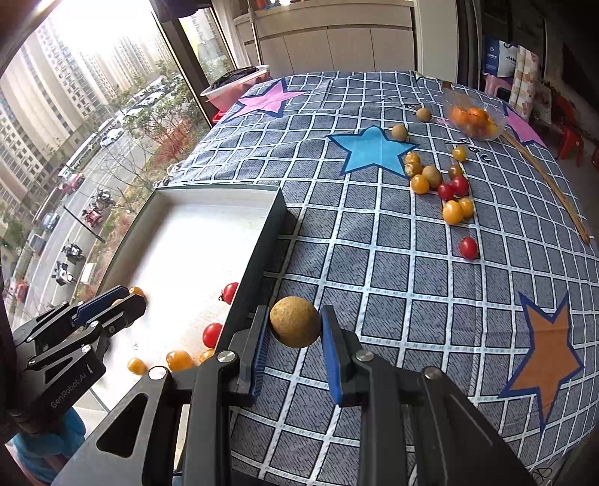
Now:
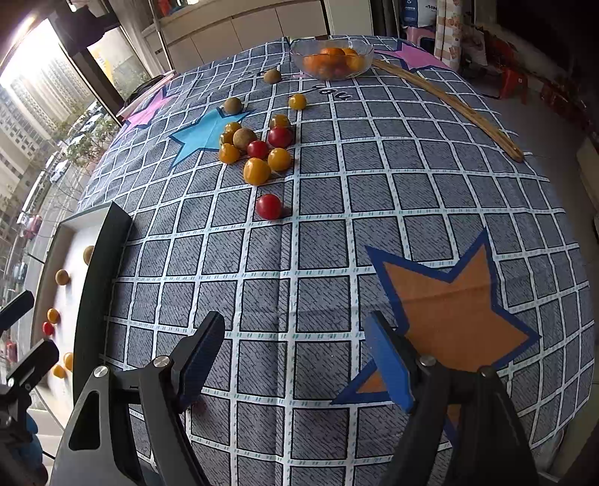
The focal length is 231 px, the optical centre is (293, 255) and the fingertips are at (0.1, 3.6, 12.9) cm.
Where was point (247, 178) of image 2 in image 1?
[446, 217]
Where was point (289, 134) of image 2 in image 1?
[466, 186]
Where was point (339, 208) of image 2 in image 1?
[504, 261]
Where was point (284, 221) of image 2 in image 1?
[474, 262]
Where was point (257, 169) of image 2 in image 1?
[456, 212]
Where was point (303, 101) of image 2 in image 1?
[464, 155]
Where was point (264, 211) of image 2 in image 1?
[468, 251]
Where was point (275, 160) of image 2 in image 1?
[466, 208]
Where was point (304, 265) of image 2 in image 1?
[490, 299]
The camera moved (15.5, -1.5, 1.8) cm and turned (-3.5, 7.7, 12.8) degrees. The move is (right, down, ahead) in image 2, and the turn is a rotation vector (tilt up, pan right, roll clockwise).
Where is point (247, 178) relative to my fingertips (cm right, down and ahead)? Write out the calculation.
Match in image 1: (446, 217)
Lens distortion: too large to triangulate
Depth by eye ≈ 18.9 cm
Right of the camera ≈ -4.0 cm
Down from the camera ≈ -6.7 cm
From the fingertips = (right, down, depth) - fingertips = (-4.0, -6.7, 18.9) - (0.1, 3.6, 12.9) = (-4.1, -10.3, 6.0) cm
Is that point where the fingertips would close? no
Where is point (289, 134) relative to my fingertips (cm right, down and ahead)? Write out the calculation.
Match in image 1: (466, 186)
Lens distortion: too large to triangulate
Depth by eye ≈ 20.1 cm
Right of the camera ≈ -0.4 cm
Down from the camera ≈ -11.7 cm
From the fingertips = (right, down, depth) - fingertips = (-0.4, -11.7, 20.1) - (0.1, 3.6, 12.9) = (-0.5, -15.3, 7.2) cm
Is that point where the fingertips would close? no
